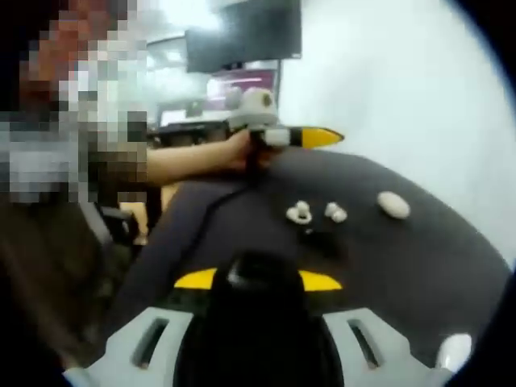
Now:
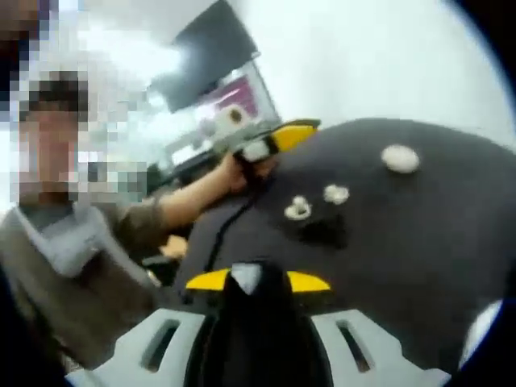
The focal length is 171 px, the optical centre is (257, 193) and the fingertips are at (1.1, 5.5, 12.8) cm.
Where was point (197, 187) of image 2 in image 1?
[185, 153]
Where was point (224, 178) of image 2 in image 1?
[226, 153]
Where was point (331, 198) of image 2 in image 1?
[331, 214]
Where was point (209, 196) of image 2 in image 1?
[198, 166]
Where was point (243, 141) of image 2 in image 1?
[263, 125]
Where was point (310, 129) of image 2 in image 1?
[335, 139]
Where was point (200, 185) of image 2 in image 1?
[190, 152]
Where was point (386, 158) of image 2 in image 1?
[382, 199]
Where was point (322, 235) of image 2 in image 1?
[322, 244]
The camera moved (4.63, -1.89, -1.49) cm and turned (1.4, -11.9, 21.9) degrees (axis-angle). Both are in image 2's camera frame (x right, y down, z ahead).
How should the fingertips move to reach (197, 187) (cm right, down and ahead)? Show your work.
Same point in image 1: (185, 153)
Lens distortion: too large to triangulate
Depth ~ 34.0 cm
Right of the camera ~ -12.6 cm
Down from the camera ~ -1.3 cm
From the fingertips = (right, down, depth) - fingertips = (-12.6, -1.3, 34.0) - (1.1, 5.5, 12.8) = (-13.7, -6.8, 21.2) cm
Between the fingers? no
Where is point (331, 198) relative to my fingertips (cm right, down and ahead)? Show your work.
Same point in image 1: (331, 214)
Lens distortion: small
With the camera's turn undone = (331, 214) rotated by (-1.4, 11.9, -21.9) degrees = (381, 181)
Disparity in x = 381 - 331 = 50 px
Pixels from centre = 381 - 257 = 124 px
Depth = (focal length * move right - pixels from centre * move ahead) / disparity = (171 * 4.63 - 124 * (-1.49)) / 50 = (791.73 - (-184.76)) / 50 = 976.49 / 50 = 19.5 cm
Right of the camera ~ 9.0 cm
Down from the camera ~ 0.6 cm
From the fingertips = (right, down, depth) - fingertips = (9.0, 0.6, 19.5) - (1.1, 5.5, 12.8) = (7.9, -4.9, 6.7) cm
Between the fingers? no
